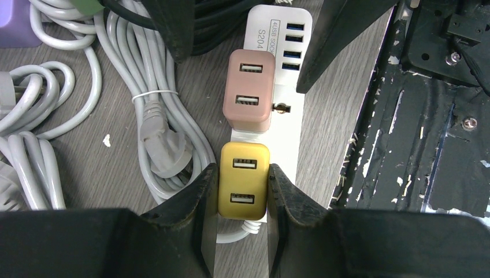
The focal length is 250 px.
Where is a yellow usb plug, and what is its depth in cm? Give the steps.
Location: (244, 167)
Edges: (240, 218), (246, 142)
Size in the image = √((246 - 240)² + (218 - 142)²) = 76 px
Actual size ≈ 3.9 cm
Distance from the camera = focal length × actual size / size in the image = 250 × 3.9 / 76 = 12.8 cm
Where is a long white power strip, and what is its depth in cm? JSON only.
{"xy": [276, 22], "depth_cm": 18.5}
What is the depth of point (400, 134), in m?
0.205
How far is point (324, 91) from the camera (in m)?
0.211
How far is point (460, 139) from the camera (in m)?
0.201
